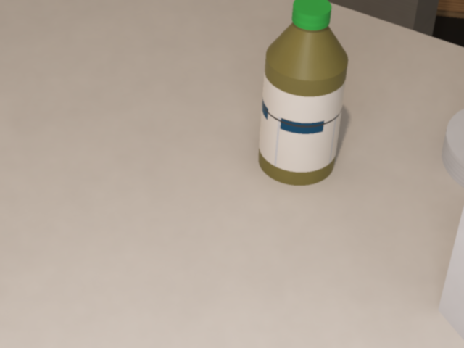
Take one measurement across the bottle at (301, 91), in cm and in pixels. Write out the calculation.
True size ≈ 6.4 cm
Edge pixels: (263, 89), (343, 95)
Apparent size = sqrt((343 - 263)^2 + (95 - 89)^2) = 80 px
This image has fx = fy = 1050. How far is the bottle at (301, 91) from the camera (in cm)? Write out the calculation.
Depth = focal length * true size / apparent size = 1050 * 6.4 / 80 = 84.0 cm
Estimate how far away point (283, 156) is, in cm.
87.7
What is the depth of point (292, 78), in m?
0.825
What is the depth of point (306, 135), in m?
0.858
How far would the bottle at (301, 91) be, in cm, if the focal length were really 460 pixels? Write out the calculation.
Depth = focal length * true size / apparent size = 460 * 6.4 / 80 = 36.8 cm
